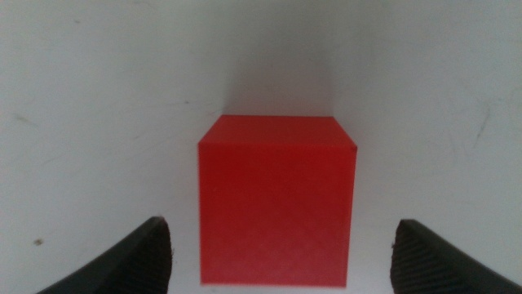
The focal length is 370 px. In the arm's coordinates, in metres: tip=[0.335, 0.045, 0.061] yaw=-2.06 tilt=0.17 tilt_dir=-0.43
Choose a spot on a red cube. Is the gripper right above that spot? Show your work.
Red cube: at (277, 200)
Where the gripper would land: (278, 248)
Error right in the picture ~ -0.001 m
Error up in the picture ~ 0.019 m
Picture right, in the arm's axes = (cos(yaw), sin(yaw)) = (cos(-2.06), sin(-2.06)) = (-0.470, -0.883)
Picture up, in the arm's axes = (-sin(yaw), cos(yaw)) = (0.883, -0.470)
Move = error right * picture right + error up * picture up = -0.001 * (-0.470, -0.883) + 0.019 * (0.883, -0.470) = (0.017, -0.008) m
New position = tip + move = (0.335, 0.045) + (0.017, -0.008) = (0.352, 0.037) m
Length of the move = sqrt(0.017**2 + (-0.008)**2) = 0.019 m
Lined up (within 0.02 m)? 0.019 < 0.02, so yes
